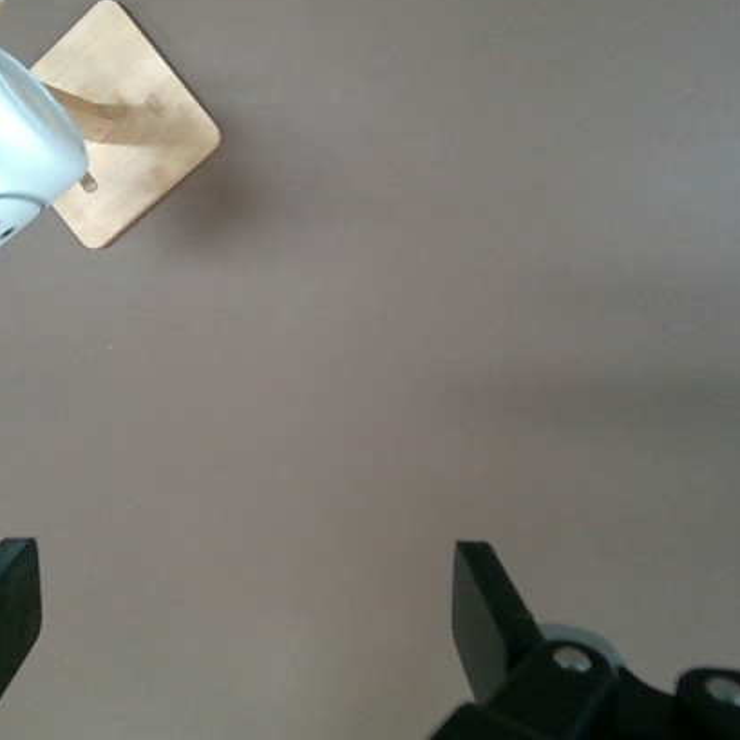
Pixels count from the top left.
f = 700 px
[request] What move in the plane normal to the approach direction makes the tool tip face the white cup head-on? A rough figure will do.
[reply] left by 12 centimeters; up by 13 centimeters
